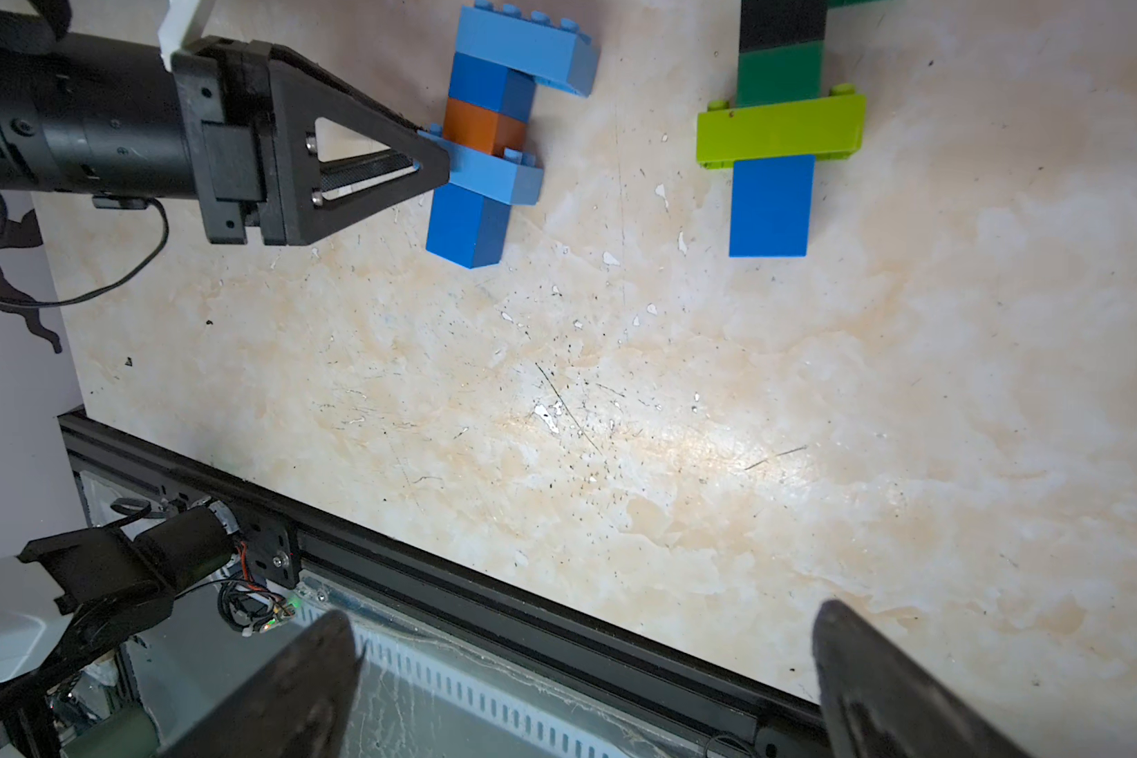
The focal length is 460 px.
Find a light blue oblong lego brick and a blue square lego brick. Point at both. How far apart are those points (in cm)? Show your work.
Light blue oblong lego brick: at (502, 179), depth ≈ 24.2 cm
Blue square lego brick: at (774, 182), depth ≈ 19.6 cm
Gap across the image ≈ 12.4 cm
Depth gap = 24.2 − 19.6 = 4.6 cm
Straight-line distance = √(gap across the image² + depth gap²) = √(12.4² + 4.6²) = 13.2 cm
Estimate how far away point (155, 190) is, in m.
0.20
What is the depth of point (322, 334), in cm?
36.6
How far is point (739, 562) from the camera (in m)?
0.28
